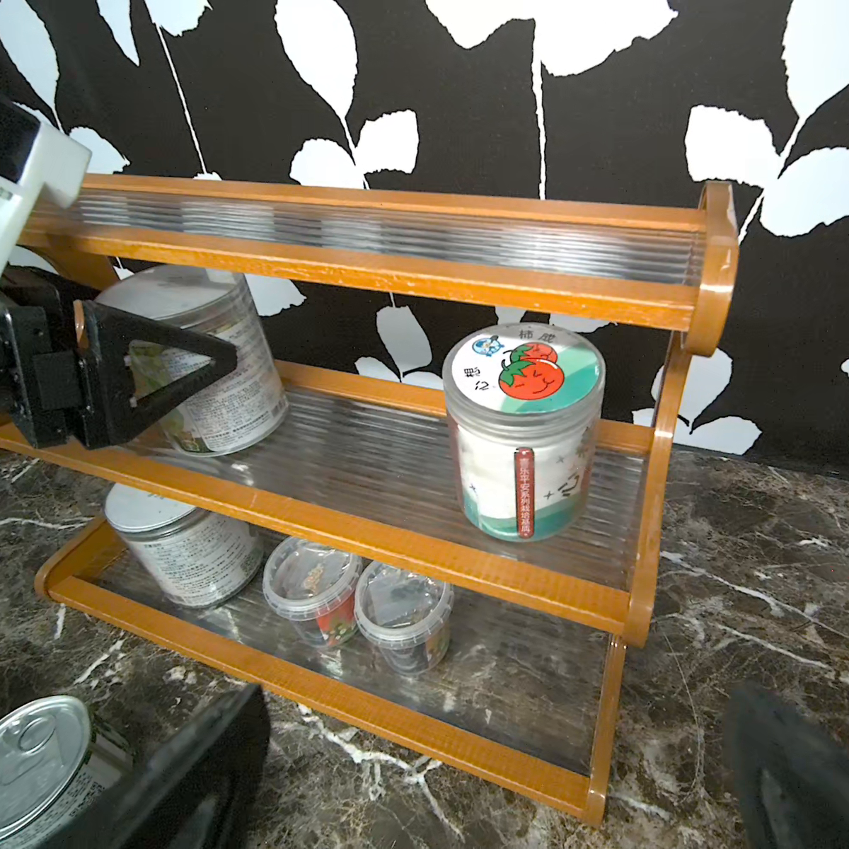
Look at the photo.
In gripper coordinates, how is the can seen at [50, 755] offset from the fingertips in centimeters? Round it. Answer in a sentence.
It's 27 centimeters left, 20 centimeters down and 11 centimeters forward.
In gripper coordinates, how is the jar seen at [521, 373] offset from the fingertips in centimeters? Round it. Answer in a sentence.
It's 1 centimeter right, 1 centimeter up and 16 centimeters forward.
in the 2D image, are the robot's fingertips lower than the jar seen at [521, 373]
Yes.
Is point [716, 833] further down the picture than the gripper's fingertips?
Yes.
